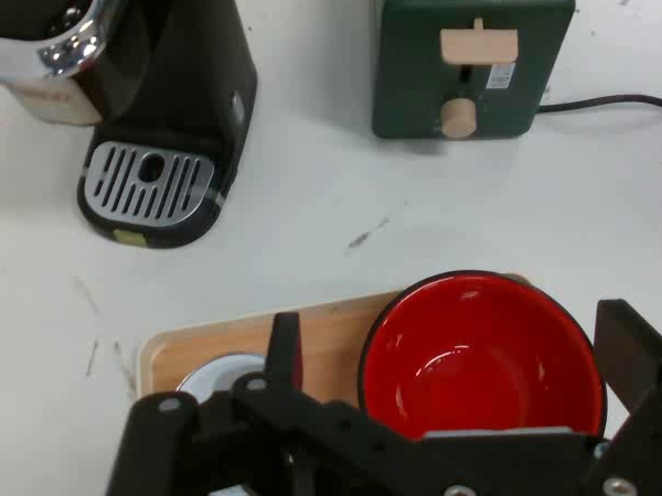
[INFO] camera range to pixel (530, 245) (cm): 53.1
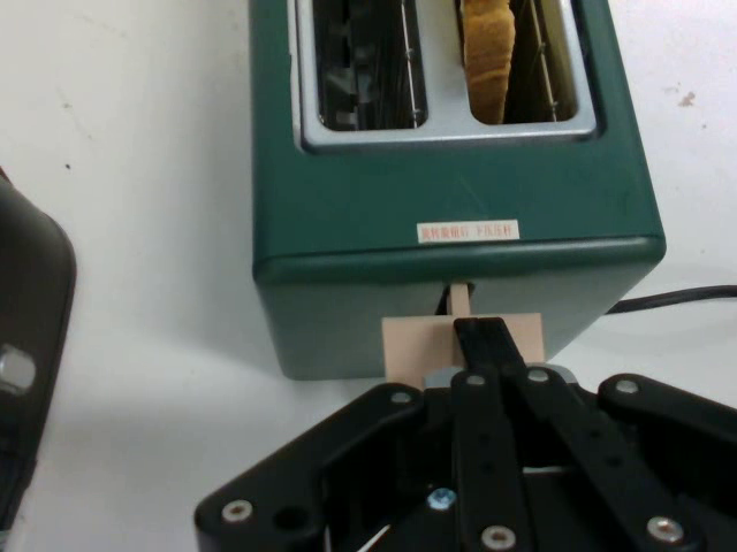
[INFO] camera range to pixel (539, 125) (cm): 21.5
